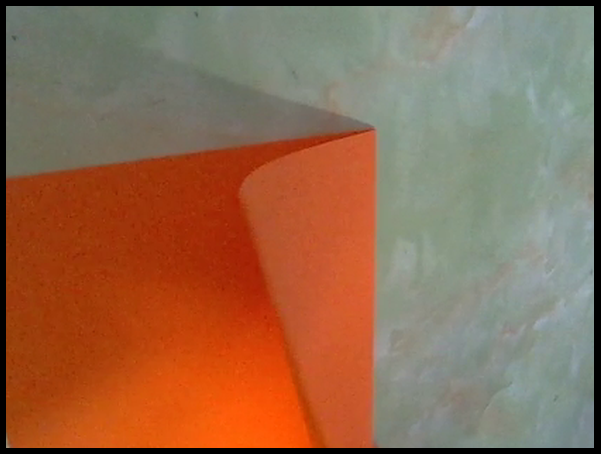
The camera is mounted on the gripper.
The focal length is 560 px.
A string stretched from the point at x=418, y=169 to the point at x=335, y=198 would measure 3.7 cm.
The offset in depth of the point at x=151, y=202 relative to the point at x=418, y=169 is -5.8 cm.
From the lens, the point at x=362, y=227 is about 15.1 cm away.
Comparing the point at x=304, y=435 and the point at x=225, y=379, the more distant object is the point at x=304, y=435.
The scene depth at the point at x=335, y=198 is 14.1 cm.
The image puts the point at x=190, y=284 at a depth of 11.6 cm.
